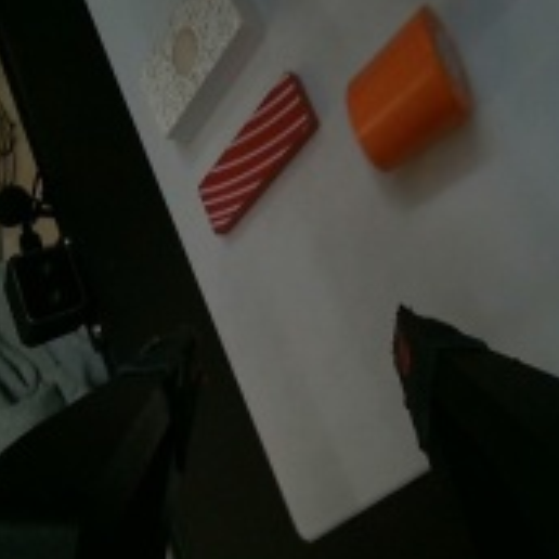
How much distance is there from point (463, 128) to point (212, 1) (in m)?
0.15

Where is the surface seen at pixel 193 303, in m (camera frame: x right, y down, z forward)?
(-0.056, 0.012, 0.330)

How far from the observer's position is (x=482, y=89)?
8.83 inches

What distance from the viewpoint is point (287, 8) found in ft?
0.92

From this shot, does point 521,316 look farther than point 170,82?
No

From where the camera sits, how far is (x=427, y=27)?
0.674ft

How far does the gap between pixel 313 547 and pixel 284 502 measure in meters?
0.03

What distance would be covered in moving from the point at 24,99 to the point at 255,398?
11.65 inches

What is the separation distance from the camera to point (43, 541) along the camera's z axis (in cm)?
7.0

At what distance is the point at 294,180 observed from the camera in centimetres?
28.1

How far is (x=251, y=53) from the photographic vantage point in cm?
29.3

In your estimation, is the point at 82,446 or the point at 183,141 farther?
the point at 183,141

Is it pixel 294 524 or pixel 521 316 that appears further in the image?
pixel 294 524

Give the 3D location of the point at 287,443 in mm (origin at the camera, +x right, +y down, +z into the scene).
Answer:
(4, 70, 291)

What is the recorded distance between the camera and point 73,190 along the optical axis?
0.40m

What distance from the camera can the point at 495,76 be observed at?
0.725 feet

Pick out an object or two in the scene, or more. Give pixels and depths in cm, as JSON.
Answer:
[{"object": "white cutting board", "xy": [502, 225], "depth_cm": 22.2}, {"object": "pale pink-orange oblong salmon slab", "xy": [261, 154], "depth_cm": 27.9}]

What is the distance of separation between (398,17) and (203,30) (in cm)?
11.1
